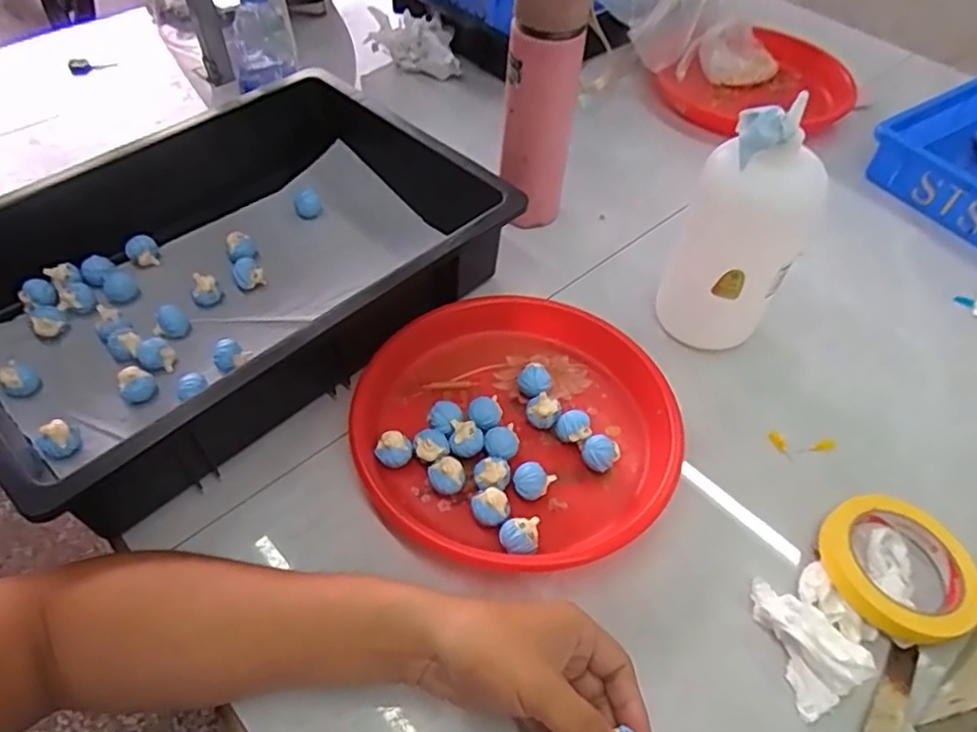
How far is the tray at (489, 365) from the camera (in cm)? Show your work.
Endpoints: (348, 434), (684, 434)
True size ≈ 27.4 cm
Apparent size = 684 - 348 = 336 px
Focal length ≈ 640 px
Depth = focal length · true size / apparent size = 640 · 27.4 / 336 = 52.2 cm
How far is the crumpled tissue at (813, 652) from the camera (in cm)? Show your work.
Endpoints: (757, 577), (822, 716)
True size ≈ 10.3 cm
Apparent size = √((822 - 757)² + (716 - 577)²) = 153 px
Depth = focal length · true size / apparent size = 640 · 10.3 / 153 = 43.1 cm
